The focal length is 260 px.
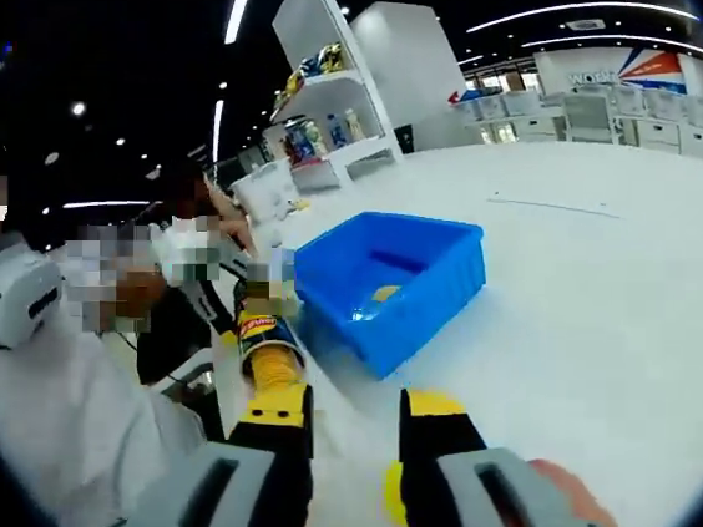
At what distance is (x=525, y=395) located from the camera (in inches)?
5.76

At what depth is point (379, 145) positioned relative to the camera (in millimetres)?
1174

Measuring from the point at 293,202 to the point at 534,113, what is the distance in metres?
2.20

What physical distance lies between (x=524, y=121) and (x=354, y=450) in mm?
2517

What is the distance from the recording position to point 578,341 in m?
0.15

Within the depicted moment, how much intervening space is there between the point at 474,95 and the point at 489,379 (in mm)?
2846

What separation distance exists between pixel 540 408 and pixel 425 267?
0.752 ft

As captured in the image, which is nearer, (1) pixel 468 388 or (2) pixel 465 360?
(1) pixel 468 388

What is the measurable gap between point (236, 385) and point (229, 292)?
33.2 cm

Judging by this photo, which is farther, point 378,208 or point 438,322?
point 378,208

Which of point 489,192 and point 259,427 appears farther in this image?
point 489,192

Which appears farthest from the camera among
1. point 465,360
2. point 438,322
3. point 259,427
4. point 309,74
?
point 309,74

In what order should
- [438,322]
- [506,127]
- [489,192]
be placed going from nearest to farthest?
[438,322] → [489,192] → [506,127]

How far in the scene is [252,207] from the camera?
3.673ft

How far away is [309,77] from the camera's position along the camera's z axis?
3.074ft

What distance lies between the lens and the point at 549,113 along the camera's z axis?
147.1 cm

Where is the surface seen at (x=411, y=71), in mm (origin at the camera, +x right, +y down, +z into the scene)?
(627, -2049, 2195)

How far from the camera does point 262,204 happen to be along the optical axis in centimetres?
114.0

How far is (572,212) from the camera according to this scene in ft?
0.99

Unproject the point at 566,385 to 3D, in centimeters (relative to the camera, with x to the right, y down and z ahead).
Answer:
(16.1, 9.3, 13.2)

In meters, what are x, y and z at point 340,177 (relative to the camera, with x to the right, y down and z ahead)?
(-0.048, -0.378, 1.111)

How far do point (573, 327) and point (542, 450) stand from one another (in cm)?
11.8

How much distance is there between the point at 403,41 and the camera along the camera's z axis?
208.3cm
